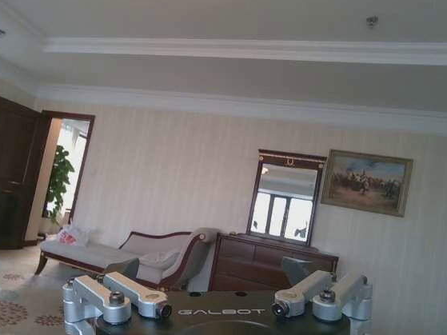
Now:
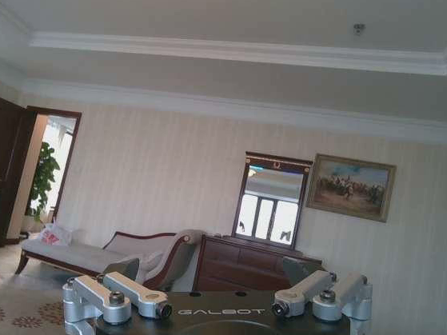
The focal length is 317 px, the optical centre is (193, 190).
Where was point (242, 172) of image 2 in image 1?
[255, 170]
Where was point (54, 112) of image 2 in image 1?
[68, 115]
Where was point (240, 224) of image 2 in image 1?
[254, 222]
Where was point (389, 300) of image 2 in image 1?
[409, 296]
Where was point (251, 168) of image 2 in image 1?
[264, 166]
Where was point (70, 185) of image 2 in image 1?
[85, 187]
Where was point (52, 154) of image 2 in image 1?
[66, 157]
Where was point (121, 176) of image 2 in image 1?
[135, 176]
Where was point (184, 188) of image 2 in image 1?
[197, 187]
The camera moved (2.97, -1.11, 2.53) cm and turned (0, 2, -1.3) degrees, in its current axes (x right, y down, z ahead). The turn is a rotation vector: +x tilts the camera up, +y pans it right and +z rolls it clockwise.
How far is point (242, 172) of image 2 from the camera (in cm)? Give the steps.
Same point in image 1: (255, 170)
Lens distortion: small
Without the rotation = (255, 170) rotated by (0, -2, 1.3) degrees = (244, 171)
Shift in x = 244 - 242 = 2 px, too small to triangulate
Estimated depth ~ 374.2 cm
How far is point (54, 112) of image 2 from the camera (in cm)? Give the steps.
Same point in image 1: (68, 115)
Lens distortion: small
Without the rotation = (68, 115) rotated by (0, -2, 1.3) degrees = (57, 111)
Shift in x = 57 - 54 = 3 px, too small to triangulate
Estimated depth ~ 444.2 cm
